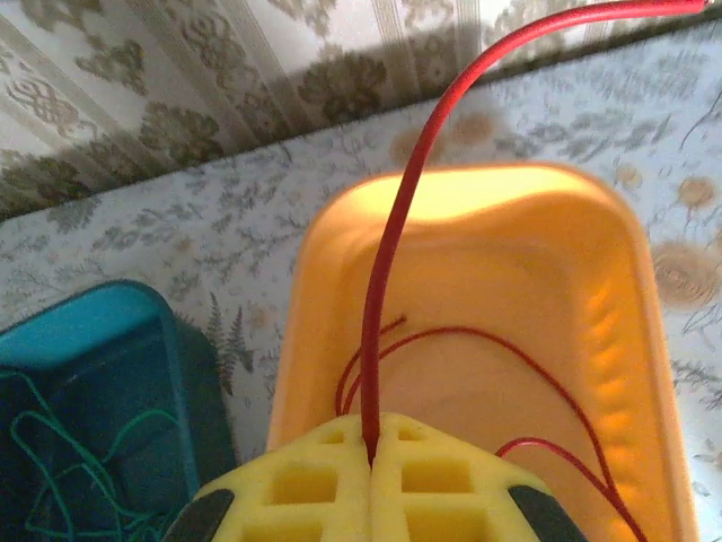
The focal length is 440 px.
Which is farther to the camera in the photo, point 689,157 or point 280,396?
point 689,157

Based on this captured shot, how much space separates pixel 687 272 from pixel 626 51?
0.553 feet

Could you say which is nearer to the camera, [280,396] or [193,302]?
[280,396]

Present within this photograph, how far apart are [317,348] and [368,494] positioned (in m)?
0.176

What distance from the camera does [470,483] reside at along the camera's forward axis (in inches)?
2.62

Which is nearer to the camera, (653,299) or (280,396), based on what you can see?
(653,299)

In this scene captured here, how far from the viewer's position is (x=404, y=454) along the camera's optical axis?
7.2 centimetres

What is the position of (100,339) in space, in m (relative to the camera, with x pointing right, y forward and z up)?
(-0.179, 0.296, -0.047)

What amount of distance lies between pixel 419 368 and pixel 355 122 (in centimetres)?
20.0

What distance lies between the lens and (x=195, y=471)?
203 mm

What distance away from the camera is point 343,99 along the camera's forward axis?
0.348 metres

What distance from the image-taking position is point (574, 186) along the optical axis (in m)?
0.211

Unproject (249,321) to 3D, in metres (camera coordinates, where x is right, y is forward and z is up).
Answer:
(-0.078, 0.301, -0.035)

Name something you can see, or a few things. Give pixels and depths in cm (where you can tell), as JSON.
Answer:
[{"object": "red cable", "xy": [395, 226]}, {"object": "orange bin", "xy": [588, 283], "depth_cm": 23.3}, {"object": "teal bin", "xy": [102, 339], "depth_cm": 29.7}, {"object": "green cable", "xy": [67, 492]}]

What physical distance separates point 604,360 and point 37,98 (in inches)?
16.05

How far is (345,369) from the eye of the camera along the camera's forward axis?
26.1 cm

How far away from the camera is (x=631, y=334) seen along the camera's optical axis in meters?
0.190

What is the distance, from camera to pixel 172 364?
0.746ft
